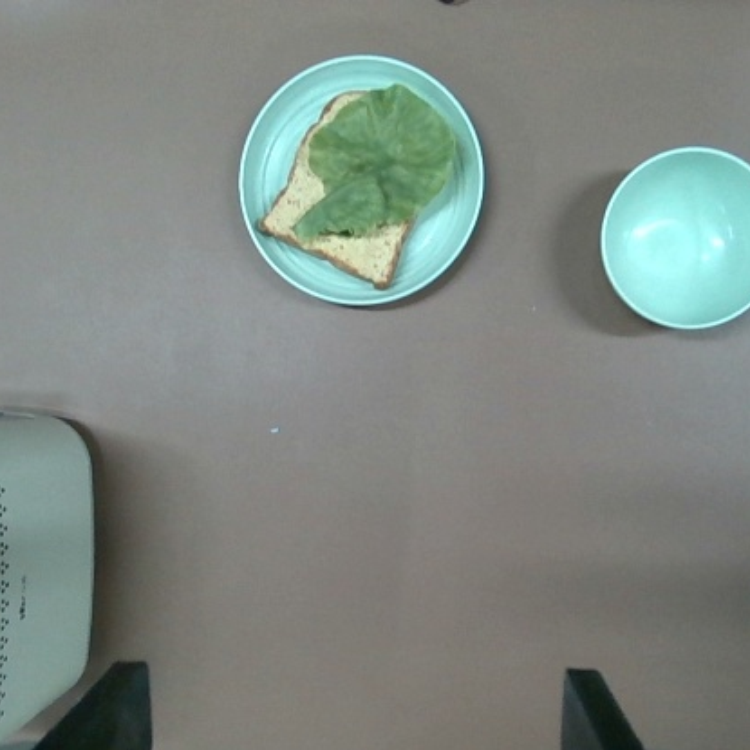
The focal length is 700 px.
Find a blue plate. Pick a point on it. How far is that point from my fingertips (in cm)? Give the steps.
Where the fingertips would meet: at (357, 706), depth ≈ 16.4 cm
Blue plate: at (445, 225), depth ≈ 57.8 cm
Forward = object depth - fingertip depth = 57.8 - 16.4 = 41.4 cm
Right of the fingertips ≈ 4.7 cm
Down from the fingertips ≈ -24.1 cm
Total distance = √(forward² + right² + down²) = √(41.4² + 4.7² + (-24.1)²) = 48.1 cm
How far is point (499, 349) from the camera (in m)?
0.588
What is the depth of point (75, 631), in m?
0.578
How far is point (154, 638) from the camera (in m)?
0.622
